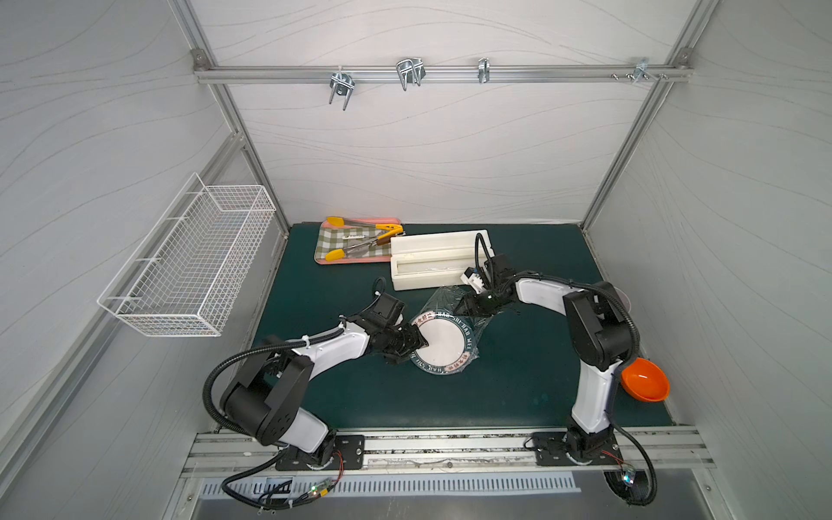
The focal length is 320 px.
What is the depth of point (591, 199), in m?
1.193
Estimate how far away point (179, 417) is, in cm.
70.7
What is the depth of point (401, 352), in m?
0.786
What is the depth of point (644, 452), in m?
0.716
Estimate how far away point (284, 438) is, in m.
0.460
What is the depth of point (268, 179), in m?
1.084
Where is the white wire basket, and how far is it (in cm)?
(181, 280), 68.0 cm
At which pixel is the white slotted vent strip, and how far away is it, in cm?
(570, 481), 71.3 cm
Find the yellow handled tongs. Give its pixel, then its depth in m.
(384, 233), 1.167 m
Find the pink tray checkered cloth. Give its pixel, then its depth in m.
(355, 242), 1.173 m
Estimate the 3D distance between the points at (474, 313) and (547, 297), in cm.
25.6
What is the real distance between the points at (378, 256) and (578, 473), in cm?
82.0
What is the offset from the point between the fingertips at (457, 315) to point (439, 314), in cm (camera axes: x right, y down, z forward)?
-5.6, 0.0, 0.8
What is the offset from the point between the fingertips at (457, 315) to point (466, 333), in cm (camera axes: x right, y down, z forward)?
2.4, 4.8, -3.0
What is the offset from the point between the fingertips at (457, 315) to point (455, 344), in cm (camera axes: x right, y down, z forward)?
-1.1, 7.4, -5.0
